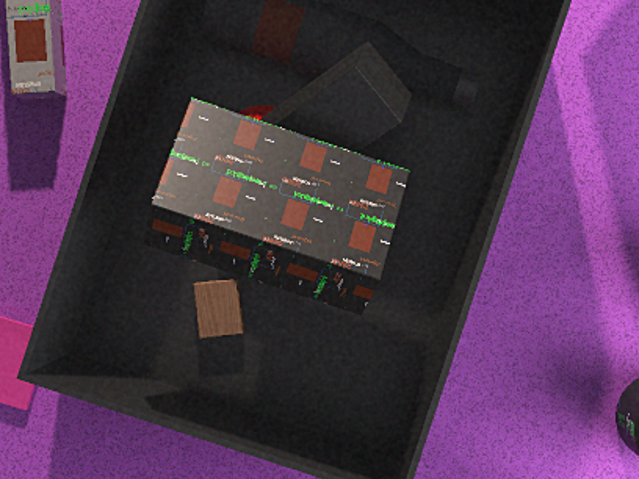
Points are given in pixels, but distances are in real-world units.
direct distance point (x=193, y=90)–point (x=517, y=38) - 28 cm
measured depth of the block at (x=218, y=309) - 119 cm
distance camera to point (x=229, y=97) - 121 cm
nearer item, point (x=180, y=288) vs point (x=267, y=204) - point (x=267, y=204)
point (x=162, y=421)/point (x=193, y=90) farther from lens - point (x=193, y=90)
